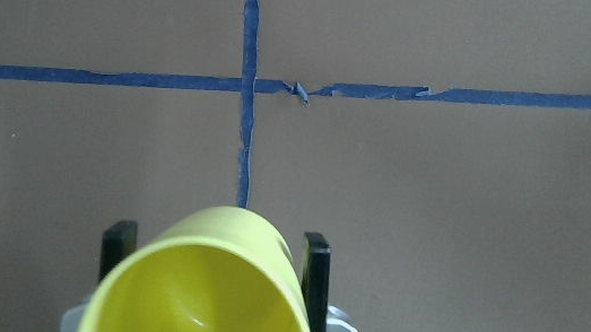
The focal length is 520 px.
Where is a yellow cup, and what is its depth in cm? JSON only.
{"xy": [213, 286], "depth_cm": 21.2}
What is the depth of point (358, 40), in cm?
35.4
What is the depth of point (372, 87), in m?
0.363
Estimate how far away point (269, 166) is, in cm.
37.8
